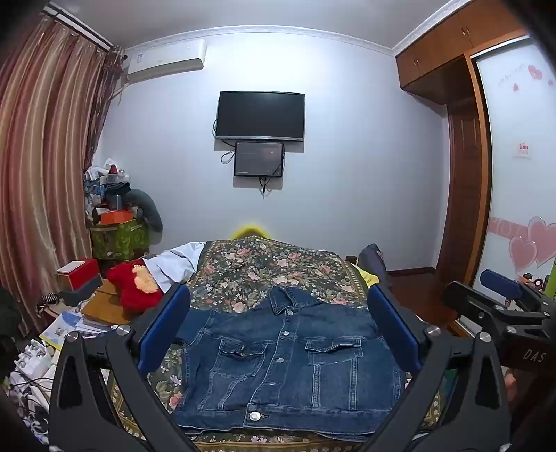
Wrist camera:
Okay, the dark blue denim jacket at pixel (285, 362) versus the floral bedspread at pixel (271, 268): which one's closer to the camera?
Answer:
Closer: the dark blue denim jacket
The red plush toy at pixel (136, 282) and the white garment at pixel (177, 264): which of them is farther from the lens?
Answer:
The white garment sits farther back.
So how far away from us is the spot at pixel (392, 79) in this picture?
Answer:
164 centimeters, roughly.
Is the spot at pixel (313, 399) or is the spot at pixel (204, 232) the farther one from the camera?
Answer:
The spot at pixel (204, 232) is farther.
